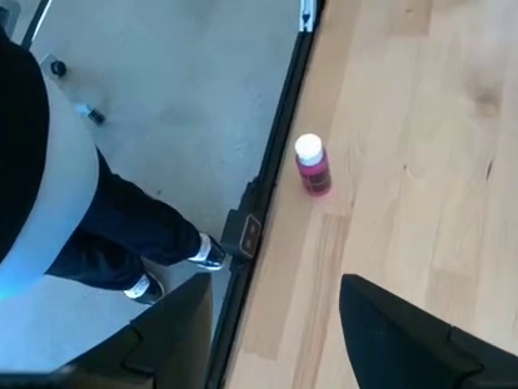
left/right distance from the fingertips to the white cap right: 5.7 centimetres
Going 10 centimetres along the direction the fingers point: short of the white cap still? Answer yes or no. yes
